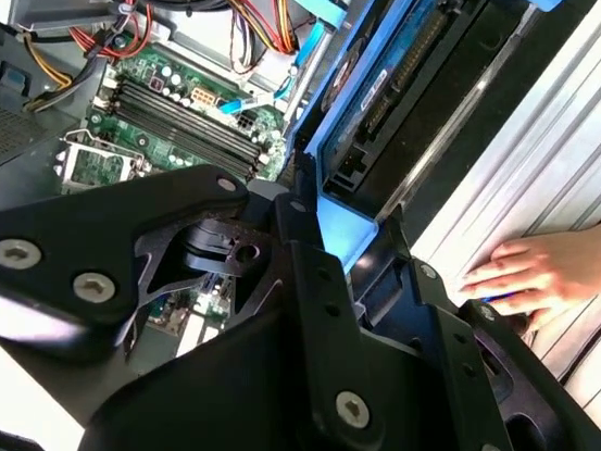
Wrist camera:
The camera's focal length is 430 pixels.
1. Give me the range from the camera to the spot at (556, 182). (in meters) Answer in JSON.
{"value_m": 0.431}
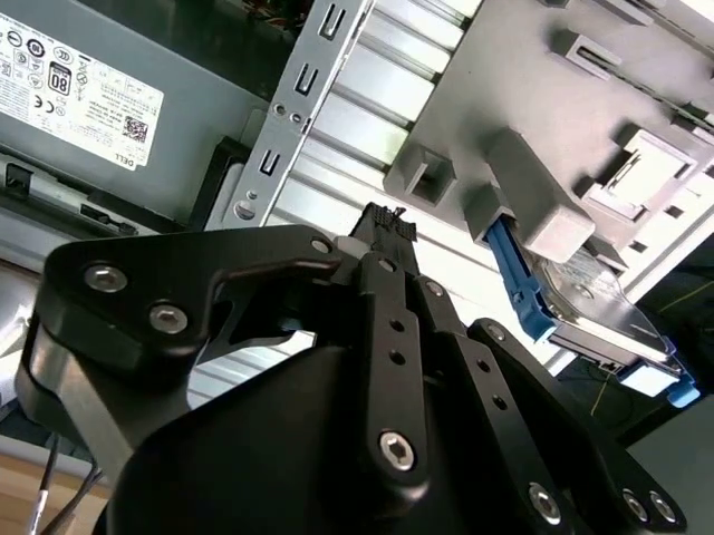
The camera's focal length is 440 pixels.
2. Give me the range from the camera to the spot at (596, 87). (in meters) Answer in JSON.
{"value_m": 0.315}
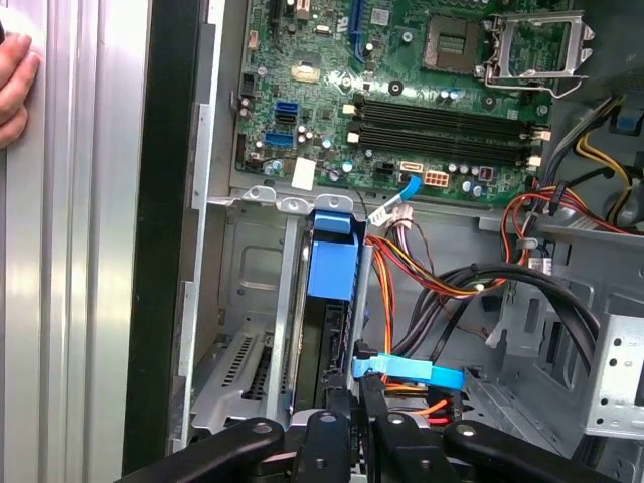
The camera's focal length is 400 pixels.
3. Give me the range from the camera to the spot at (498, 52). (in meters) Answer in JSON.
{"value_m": 0.305}
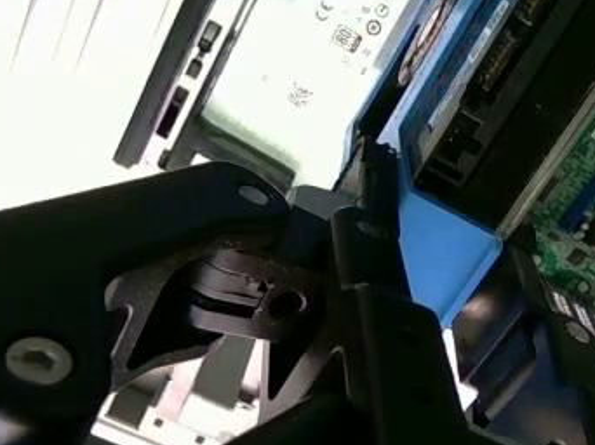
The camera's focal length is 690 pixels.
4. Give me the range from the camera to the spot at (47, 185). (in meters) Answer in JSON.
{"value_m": 0.547}
